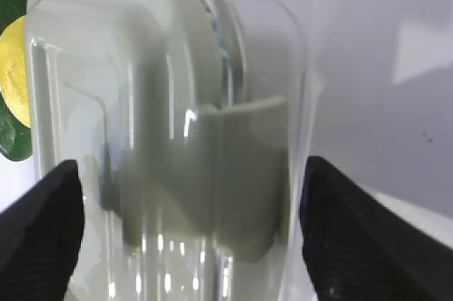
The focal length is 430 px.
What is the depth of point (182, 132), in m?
0.091
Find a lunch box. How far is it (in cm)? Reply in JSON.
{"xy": [164, 78], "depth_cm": 9.1}
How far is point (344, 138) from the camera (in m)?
0.128
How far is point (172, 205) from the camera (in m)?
0.098
